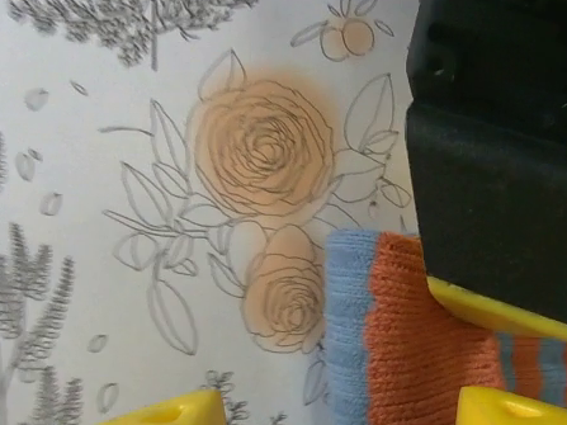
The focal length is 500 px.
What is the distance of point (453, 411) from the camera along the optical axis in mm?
124

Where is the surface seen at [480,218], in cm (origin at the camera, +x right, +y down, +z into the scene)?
(3.7, 0.1, 9.0)

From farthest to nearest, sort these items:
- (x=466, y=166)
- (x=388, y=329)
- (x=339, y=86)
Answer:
(x=339, y=86) → (x=388, y=329) → (x=466, y=166)

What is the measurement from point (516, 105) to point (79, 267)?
4.04 inches

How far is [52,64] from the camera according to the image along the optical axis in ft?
0.408

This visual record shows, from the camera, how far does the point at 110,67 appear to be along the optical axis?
128 millimetres

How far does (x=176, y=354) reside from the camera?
0.127 m

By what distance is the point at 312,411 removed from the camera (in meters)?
0.135

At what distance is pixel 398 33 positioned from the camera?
149mm

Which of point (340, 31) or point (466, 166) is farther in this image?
point (340, 31)

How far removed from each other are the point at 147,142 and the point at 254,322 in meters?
0.054

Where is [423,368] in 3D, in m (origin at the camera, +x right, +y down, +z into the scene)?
(0.035, 0.040, 0.122)

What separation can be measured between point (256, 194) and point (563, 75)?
8.1cm

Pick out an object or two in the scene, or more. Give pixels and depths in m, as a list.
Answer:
- cuff (434,402): 0.123 m

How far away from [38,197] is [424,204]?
89 mm

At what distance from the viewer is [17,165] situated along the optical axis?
121mm

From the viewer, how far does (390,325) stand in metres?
0.120

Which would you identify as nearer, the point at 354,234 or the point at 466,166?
the point at 466,166
